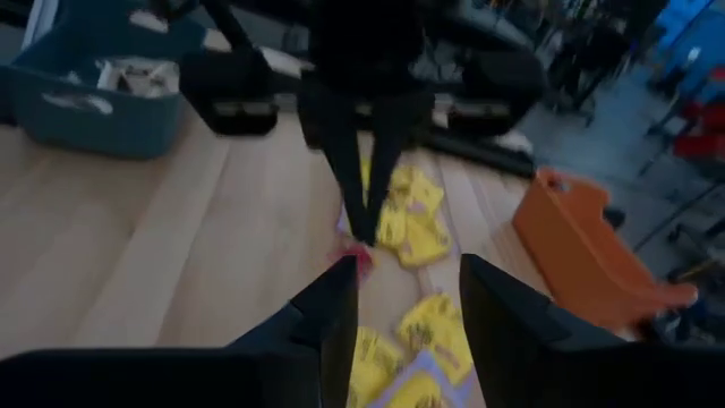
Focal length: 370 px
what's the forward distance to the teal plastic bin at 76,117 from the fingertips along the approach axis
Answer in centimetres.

22.0 centimetres

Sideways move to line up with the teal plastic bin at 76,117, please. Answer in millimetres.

257 millimetres left

